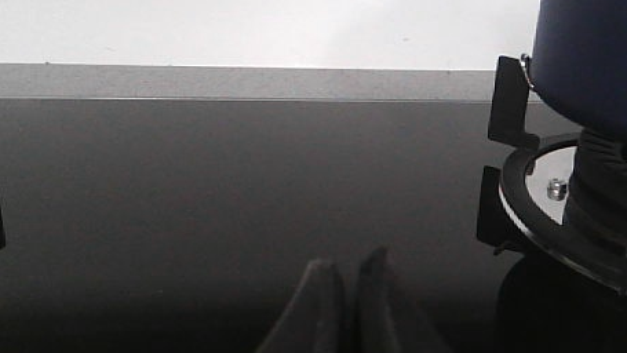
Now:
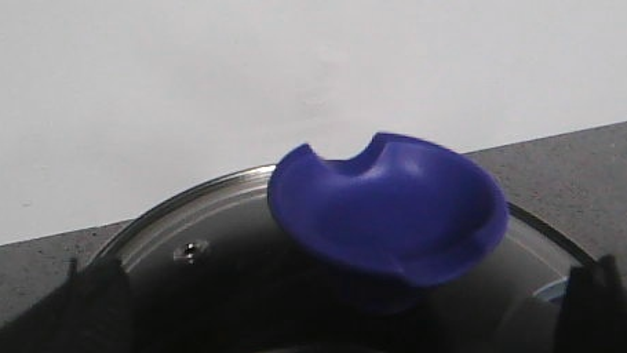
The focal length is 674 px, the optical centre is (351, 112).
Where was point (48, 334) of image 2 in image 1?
on the gripper
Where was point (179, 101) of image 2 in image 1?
out of view
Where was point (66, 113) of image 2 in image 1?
out of view
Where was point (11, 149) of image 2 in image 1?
out of view
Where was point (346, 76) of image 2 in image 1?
out of view
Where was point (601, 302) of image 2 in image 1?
on the gripper
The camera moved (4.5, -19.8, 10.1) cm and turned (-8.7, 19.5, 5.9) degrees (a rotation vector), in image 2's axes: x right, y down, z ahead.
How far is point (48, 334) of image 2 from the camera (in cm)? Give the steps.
In image 1: it moves with the camera, so can't triangulate
Depth ≈ 8.2 cm
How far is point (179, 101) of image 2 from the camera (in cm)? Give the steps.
In image 1: out of view, so can't triangulate
Depth ≈ 44.4 cm
